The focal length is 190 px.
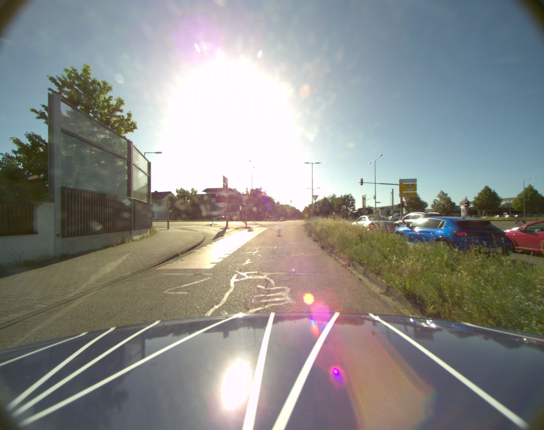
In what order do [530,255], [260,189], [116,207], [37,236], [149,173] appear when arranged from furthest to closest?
[260,189] → [149,173] → [116,207] → [530,255] → [37,236]

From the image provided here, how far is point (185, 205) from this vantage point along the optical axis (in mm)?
58300

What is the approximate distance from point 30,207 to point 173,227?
19641 millimetres

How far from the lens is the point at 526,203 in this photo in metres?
55.0

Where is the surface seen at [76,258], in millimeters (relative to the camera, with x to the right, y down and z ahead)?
(-7144, 1507, 6925)

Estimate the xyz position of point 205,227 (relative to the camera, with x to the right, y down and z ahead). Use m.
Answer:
(-8.37, 1.31, 23.72)

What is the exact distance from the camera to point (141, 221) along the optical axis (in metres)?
11.8

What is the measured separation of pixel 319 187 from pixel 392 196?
17.3m

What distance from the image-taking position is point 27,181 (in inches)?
277

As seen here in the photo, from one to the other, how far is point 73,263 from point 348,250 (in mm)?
9483

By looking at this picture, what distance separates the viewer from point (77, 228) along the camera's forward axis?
714 cm

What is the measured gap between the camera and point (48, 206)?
618 cm

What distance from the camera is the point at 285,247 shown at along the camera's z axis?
1003 cm

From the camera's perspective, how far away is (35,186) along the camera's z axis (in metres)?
7.49

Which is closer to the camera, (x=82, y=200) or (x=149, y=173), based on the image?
(x=82, y=200)

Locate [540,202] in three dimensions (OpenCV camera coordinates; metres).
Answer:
(74.26, -4.04, 53.02)

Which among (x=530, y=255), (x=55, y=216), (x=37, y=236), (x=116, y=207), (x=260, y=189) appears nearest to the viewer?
(x=37, y=236)

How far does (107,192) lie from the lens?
8.92 meters

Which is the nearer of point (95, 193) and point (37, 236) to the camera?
point (37, 236)

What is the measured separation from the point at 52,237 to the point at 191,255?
4370 millimetres

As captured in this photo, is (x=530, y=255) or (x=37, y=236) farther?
(x=530, y=255)

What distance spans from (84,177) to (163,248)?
417 cm

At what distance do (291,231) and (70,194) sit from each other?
576 inches
